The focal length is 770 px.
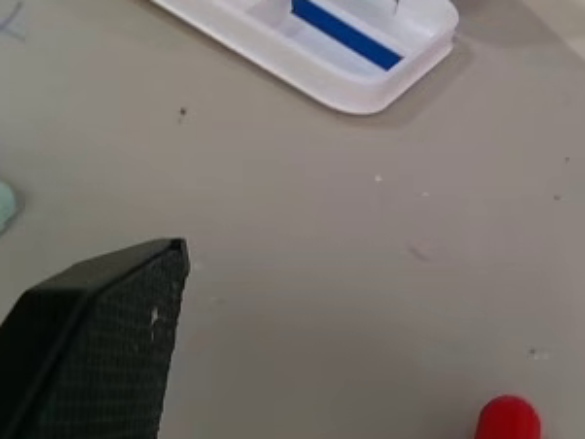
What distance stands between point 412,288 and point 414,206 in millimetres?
35

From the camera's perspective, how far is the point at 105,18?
293 mm

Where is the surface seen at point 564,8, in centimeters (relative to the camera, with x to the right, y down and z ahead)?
(13.4, -10.4, 36.2)

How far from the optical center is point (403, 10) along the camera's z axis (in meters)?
0.305

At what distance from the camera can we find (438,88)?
0.299m

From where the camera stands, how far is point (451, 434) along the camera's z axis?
0.196 meters

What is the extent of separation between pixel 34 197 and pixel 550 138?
0.608 feet

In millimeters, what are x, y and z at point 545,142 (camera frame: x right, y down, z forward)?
(98, -30, 287)

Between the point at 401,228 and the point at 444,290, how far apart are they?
0.027m

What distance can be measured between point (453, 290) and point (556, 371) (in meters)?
0.039

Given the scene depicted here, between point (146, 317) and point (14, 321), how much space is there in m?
0.018

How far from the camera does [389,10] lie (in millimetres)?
308

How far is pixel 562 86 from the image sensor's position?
1.038ft

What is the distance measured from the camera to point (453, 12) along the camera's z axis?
0.299 meters

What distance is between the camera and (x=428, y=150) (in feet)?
0.895

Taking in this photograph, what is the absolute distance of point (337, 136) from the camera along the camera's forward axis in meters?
0.269

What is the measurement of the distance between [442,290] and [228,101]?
101 millimetres

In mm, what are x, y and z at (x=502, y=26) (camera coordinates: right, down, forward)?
(96, -89, 340)
